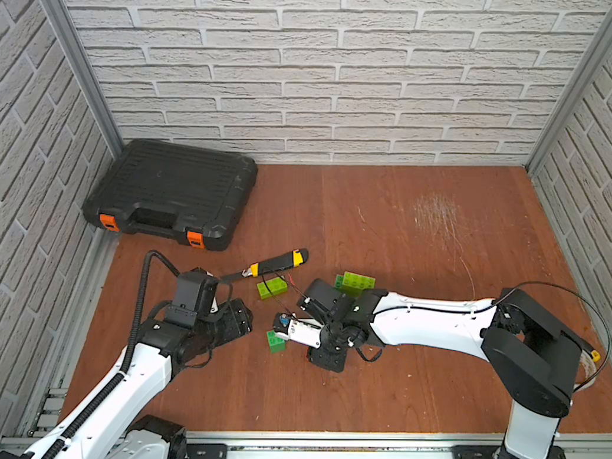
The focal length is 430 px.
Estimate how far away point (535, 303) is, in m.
0.510
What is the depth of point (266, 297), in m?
0.965
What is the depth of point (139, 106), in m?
1.122
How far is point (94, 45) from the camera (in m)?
0.983
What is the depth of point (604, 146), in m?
0.975
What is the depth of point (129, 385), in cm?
51.7
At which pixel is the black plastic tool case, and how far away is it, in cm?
(158, 188), 107.9 cm
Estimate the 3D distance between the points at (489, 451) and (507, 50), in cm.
85.4
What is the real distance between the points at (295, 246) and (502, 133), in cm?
66.4
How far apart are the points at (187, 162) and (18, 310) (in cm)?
50.6
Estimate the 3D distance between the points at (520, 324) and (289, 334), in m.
0.401
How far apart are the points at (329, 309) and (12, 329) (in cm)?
60.2
